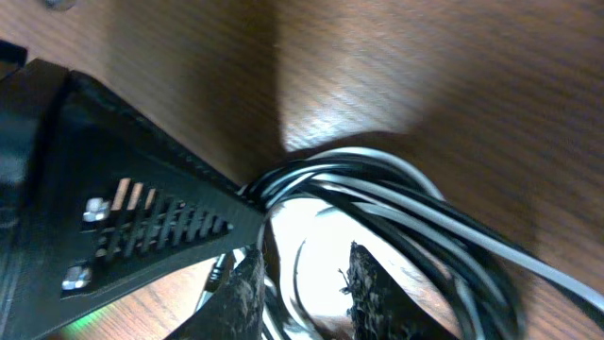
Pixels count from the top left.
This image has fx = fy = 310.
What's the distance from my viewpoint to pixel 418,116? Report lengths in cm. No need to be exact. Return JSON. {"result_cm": 11}
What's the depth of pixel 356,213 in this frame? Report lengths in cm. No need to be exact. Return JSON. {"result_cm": 12}
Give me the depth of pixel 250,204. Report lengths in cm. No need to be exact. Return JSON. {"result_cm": 12}
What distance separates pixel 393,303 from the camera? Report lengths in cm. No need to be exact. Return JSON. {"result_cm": 6}
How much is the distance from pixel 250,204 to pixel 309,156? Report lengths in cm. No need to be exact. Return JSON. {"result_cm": 3}
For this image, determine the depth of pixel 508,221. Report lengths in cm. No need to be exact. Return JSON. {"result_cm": 10}
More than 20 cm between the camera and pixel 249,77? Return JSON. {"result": false}
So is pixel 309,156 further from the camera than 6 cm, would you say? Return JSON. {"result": true}
